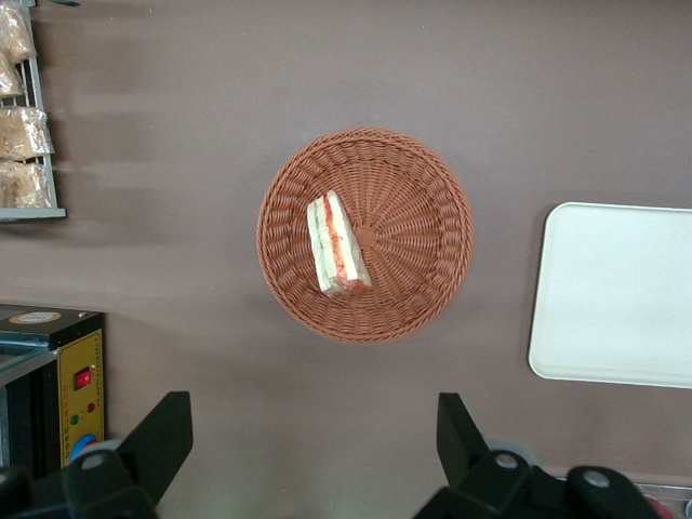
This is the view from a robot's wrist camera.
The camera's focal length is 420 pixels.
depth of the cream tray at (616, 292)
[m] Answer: Around 0.615 m
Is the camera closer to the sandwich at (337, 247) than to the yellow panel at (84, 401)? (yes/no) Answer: Yes
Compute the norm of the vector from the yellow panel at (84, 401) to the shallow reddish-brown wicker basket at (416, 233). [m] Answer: Around 0.552 m
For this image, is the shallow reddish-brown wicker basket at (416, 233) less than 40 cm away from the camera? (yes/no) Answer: No
